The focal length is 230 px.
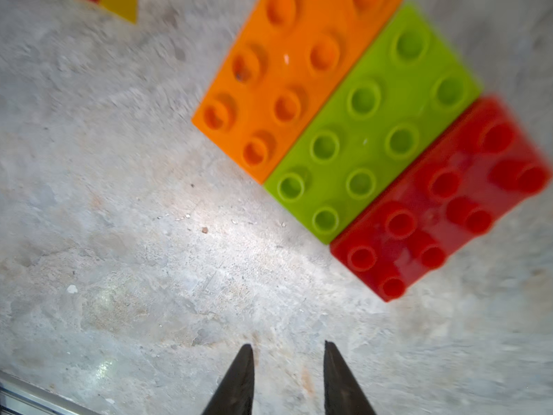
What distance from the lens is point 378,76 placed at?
0.065 metres

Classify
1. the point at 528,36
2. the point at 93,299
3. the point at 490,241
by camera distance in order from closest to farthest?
the point at 528,36, the point at 490,241, the point at 93,299

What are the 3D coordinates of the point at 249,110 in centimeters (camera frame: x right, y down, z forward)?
(-0.8, -2.8, 7.4)

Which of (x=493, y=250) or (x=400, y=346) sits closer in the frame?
(x=493, y=250)

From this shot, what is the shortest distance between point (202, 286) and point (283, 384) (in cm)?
9.0

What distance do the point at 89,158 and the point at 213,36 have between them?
95mm

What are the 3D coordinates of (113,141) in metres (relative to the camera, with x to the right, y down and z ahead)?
(-0.089, -0.033, 0.134)

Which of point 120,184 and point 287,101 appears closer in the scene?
point 287,101

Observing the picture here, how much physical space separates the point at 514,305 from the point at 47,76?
0.272 metres

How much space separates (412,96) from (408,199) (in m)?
0.027

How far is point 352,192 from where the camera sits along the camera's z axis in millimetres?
73

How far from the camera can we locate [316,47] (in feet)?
0.216

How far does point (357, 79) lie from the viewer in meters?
0.066

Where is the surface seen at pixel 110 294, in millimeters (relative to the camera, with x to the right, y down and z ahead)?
(-117, 58, 167)

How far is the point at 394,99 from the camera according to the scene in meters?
0.066

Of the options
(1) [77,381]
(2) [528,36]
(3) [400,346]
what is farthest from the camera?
(1) [77,381]

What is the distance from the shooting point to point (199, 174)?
130 mm

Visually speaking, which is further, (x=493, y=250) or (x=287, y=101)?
(x=493, y=250)

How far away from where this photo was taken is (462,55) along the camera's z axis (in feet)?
0.314

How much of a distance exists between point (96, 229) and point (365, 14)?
17.5cm

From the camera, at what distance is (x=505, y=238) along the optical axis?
4.33 inches

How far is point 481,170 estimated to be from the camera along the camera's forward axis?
0.218 ft

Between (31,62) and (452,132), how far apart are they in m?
0.193
